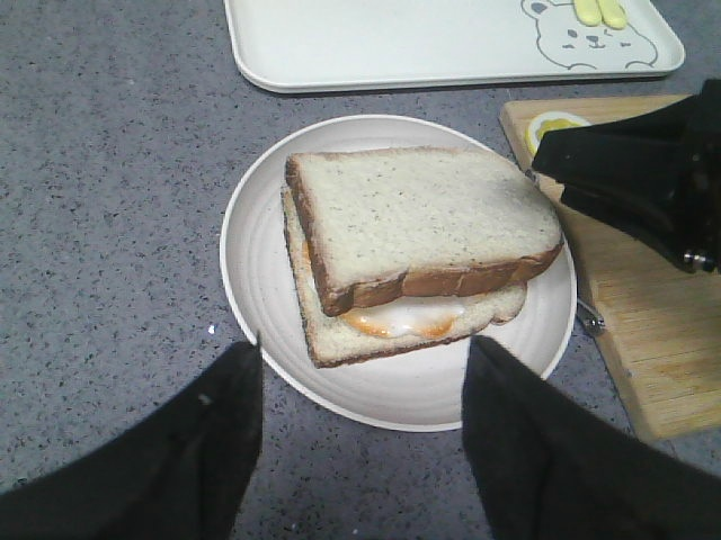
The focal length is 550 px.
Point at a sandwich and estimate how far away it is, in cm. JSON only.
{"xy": [419, 244], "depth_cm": 27.4}
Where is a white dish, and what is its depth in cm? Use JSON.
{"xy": [313, 45], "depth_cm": 41.4}
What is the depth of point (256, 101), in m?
0.378
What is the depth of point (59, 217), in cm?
30.8
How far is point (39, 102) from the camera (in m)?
0.347
